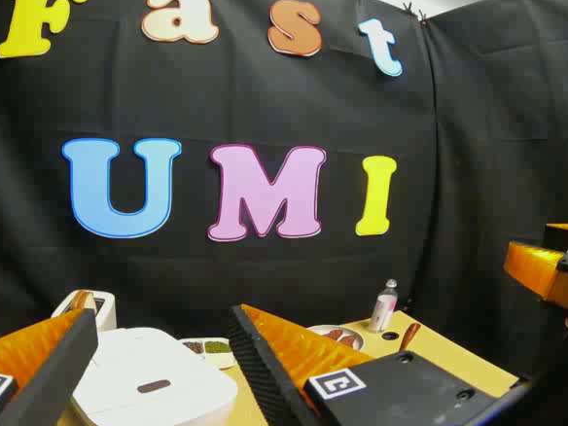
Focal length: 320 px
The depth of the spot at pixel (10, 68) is 53.1 cm.
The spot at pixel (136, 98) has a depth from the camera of 71.3 cm.
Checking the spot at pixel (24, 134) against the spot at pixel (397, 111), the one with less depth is the spot at pixel (24, 134).
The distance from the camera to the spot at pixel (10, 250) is 61.7 cm.
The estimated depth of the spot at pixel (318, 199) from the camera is 96.6 cm.
